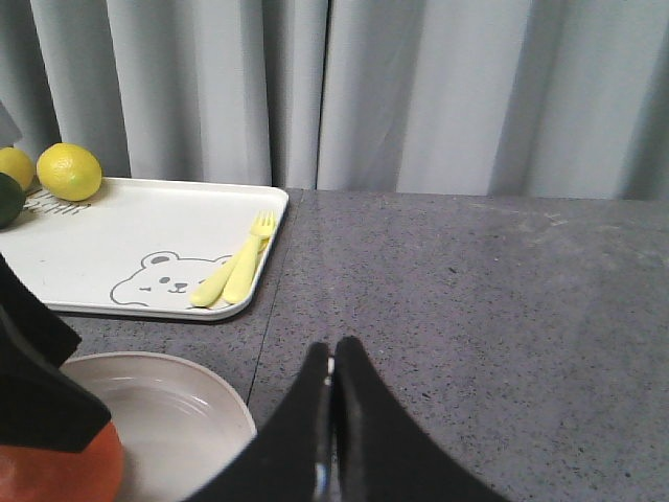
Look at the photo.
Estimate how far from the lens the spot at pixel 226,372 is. 38.1 centimeters.
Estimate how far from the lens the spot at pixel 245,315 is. 44.2 centimeters.
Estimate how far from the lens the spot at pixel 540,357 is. 40.4 centimeters.
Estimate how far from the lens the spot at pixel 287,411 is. 8.3 centimeters.
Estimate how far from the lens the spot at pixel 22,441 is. 18.8 centimeters.
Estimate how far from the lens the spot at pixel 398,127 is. 67.2 centimeters.
